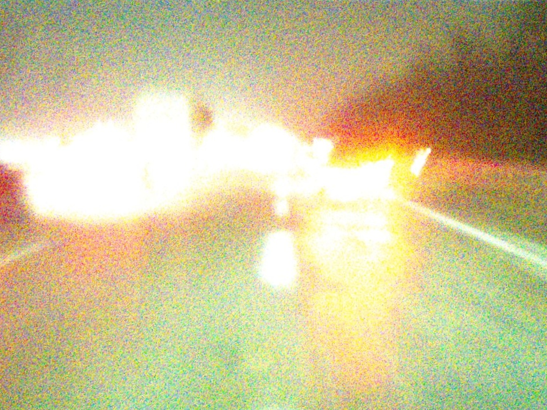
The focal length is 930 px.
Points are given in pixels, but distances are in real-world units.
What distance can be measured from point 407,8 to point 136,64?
704cm

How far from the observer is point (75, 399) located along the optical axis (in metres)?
5.96

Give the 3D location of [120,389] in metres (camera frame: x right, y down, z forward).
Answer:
(-0.99, 1.13, 6.18)

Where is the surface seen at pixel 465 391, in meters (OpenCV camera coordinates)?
(1.25, 1.16, 6.03)

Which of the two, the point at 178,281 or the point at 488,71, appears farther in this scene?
the point at 488,71

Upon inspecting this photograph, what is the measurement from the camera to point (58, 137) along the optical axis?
2390 centimetres

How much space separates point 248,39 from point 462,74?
18.3ft

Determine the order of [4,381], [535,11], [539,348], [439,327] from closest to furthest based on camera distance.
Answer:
[4,381]
[539,348]
[439,327]
[535,11]

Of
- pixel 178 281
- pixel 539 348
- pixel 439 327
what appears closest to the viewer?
pixel 539 348

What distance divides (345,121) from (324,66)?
1441 mm

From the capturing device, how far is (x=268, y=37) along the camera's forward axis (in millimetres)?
23633

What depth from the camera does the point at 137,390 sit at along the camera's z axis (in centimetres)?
623

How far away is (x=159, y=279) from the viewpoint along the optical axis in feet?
37.0

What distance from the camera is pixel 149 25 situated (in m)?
23.5

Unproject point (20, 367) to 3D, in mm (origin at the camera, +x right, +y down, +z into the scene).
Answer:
(-1768, 1081, 6720)

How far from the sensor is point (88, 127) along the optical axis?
2383 cm

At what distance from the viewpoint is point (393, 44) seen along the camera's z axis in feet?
77.3

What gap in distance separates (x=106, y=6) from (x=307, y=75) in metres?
5.32

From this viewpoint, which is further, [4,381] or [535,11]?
[535,11]

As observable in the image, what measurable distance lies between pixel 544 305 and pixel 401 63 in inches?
588

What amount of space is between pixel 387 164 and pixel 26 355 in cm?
1777

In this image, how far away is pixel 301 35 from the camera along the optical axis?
23.6 metres

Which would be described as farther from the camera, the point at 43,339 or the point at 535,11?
the point at 535,11
